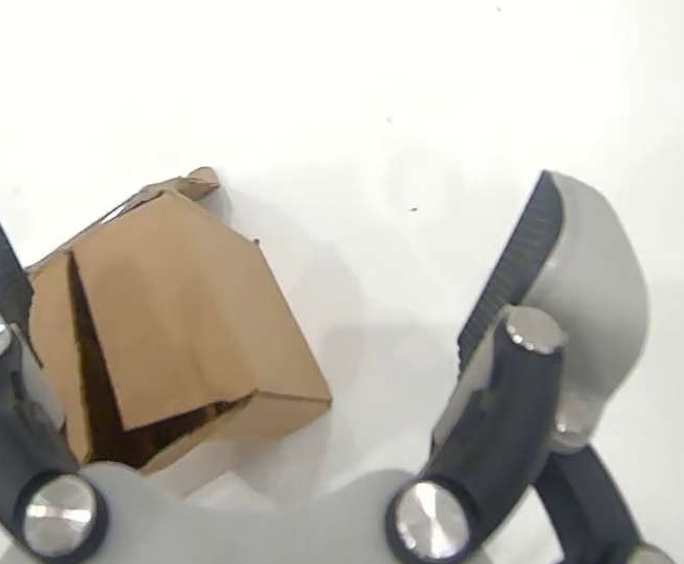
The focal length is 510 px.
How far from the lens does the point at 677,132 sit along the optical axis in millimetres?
213

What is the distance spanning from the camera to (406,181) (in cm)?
23.3

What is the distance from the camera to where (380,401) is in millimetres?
214

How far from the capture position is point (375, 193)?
23.5 cm

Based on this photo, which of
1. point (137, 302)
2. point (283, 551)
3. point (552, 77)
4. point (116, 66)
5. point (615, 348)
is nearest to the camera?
point (283, 551)

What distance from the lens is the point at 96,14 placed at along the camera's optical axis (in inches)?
12.72

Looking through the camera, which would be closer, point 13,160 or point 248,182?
point 248,182

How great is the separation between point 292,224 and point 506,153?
97 millimetres

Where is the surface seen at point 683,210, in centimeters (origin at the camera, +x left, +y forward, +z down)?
(-12.3, 20.6, -2.7)

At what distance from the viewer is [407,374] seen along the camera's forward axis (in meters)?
0.214

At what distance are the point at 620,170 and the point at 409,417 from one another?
0.407 ft

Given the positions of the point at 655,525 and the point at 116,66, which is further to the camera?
the point at 116,66

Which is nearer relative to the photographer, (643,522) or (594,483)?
(594,483)

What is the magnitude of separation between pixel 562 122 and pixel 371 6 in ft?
0.375

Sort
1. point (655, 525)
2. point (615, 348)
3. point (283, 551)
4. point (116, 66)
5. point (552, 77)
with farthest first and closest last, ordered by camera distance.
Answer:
point (116, 66), point (552, 77), point (655, 525), point (615, 348), point (283, 551)

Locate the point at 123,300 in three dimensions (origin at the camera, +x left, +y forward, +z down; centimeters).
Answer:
(6.6, 15.5, 0.7)

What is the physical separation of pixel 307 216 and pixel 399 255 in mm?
45

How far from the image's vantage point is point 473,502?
0.071 metres

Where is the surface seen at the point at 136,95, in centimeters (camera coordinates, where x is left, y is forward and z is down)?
(12.4, 29.0, -11.4)

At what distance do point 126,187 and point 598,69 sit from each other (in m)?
0.236

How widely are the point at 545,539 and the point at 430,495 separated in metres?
0.147

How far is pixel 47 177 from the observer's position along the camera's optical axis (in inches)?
11.52

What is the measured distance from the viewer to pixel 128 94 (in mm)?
293
